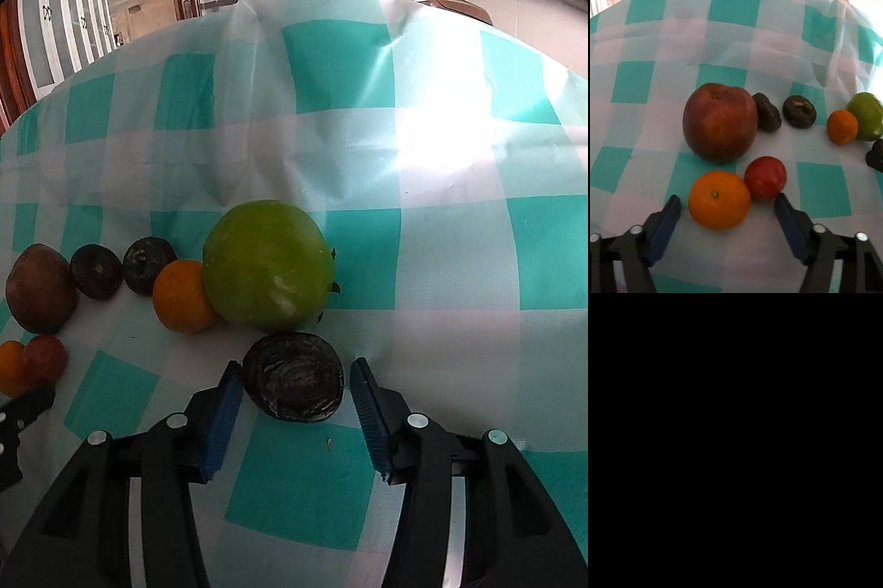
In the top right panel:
- object width the big red apple at pixel (719,120): 58 mm.
- lens-to-small red fruit at pixel (765,178) distance: 102 mm.
- camera-to-big red apple at pixel (719,120) distance: 109 mm.
